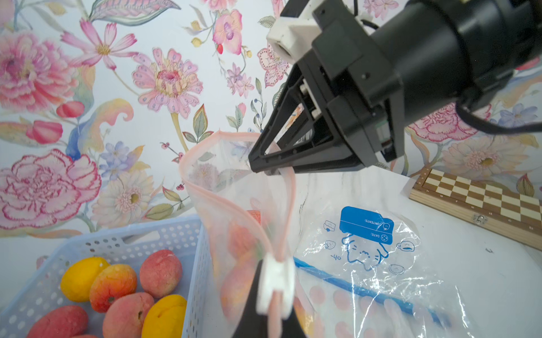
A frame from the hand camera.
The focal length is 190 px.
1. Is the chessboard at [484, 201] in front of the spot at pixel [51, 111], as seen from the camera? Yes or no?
no
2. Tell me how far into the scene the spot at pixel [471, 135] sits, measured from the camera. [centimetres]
About 47.5 cm.
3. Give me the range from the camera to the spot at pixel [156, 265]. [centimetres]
Depth: 31.5 cm.
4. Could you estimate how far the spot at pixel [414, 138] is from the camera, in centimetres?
Roughly 56.5 cm from the viewpoint.
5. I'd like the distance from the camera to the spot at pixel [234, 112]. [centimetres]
58.6 cm.
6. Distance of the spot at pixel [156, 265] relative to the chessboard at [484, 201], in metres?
About 0.656 m apart.
